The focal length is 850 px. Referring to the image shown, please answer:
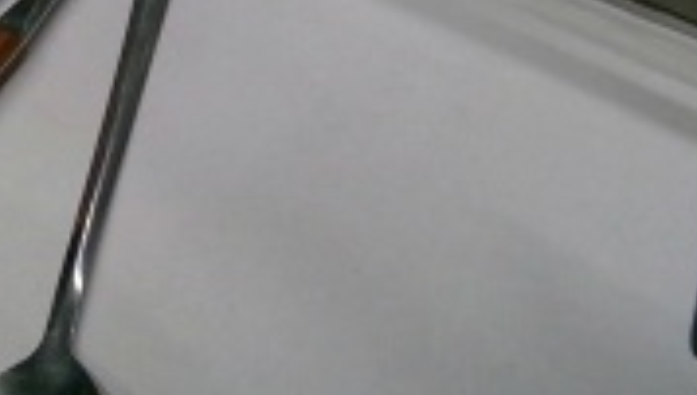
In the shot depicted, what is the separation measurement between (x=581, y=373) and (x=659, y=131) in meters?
0.06

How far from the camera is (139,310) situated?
0.16 m

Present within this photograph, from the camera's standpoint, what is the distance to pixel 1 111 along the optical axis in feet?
0.64

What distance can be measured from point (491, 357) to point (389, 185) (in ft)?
0.14

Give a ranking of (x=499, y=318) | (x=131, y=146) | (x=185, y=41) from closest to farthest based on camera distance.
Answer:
(x=499, y=318), (x=131, y=146), (x=185, y=41)

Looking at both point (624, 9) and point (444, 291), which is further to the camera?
point (624, 9)

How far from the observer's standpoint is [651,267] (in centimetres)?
17.1

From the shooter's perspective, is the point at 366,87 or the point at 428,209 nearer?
the point at 428,209

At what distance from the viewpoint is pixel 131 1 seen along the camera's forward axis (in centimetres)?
21.9

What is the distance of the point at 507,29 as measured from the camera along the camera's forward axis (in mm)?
212

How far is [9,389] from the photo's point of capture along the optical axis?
0.14 meters

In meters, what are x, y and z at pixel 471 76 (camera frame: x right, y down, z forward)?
(0.027, -0.028, 0.202)

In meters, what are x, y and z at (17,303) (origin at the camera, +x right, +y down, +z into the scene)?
(-0.065, 0.021, 0.163)

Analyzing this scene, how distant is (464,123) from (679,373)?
0.07 metres

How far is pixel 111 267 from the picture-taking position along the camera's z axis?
0.17m

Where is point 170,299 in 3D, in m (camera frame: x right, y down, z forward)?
(-0.035, 0.020, 0.165)

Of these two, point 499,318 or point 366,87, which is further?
point 366,87

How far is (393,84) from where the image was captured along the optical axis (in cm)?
20.1

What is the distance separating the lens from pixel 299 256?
171 mm

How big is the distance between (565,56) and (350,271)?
7.8 centimetres

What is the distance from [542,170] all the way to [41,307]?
4.16 inches

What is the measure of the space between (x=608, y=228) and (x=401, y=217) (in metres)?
0.04

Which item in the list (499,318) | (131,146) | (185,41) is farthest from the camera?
(185,41)
